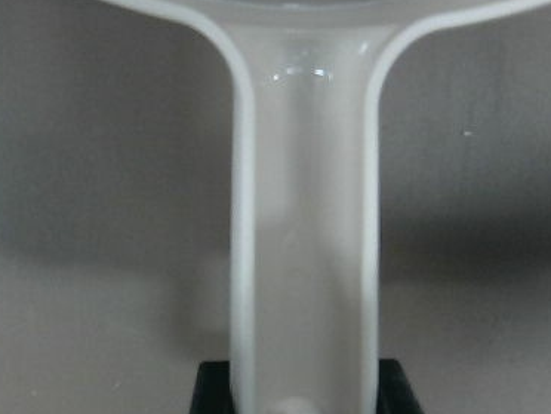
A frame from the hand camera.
How far away does the point at (64, 82) sit from the point where this was shot? Use a full sentence.
Answer:
The point at (64, 82) sits 20.8 cm from the camera.
If I'm looking through this camera, how far away is the point at (196, 20)? Use a full sentence.
Answer:
The range from the camera to the point at (196, 20) is 14.4 cm.
Compute the depth of the point at (6, 353) in camera coordinates. Use a full sentence.
Answer:
The distance from the camera to the point at (6, 353) comes out to 22.2 cm.
Estimate the distance from the camera to the point at (154, 364). Use a full sentence.
Answer:
Measured from the camera, the point at (154, 364) is 22.6 cm away.
Could you tell me how far apart the point at (122, 312) and the point at (400, 82) really are? Use a full sentence.
Answer:
From the point at (122, 312) to the point at (400, 82) it is 11.4 cm.
Estimate how far the point at (154, 364) lies from the point at (6, 353) in the physical scene. Use a full sentence.
Answer:
Between the point at (6, 353) and the point at (154, 364), the distance is 4.8 cm.
Say how far the point at (371, 52) is from the point at (196, 20). Use a full sentence.
Answer:
The point at (371, 52) and the point at (196, 20) are 3.8 cm apart.
Give me the depth of the point at (371, 52). Use a full sentence.
Answer:
The camera is separated from the point at (371, 52) by 15.0 cm.
